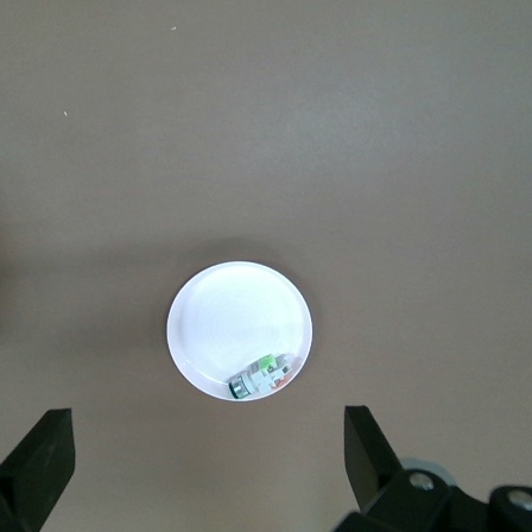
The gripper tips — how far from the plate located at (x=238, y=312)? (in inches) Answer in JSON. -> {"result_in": 17.0}
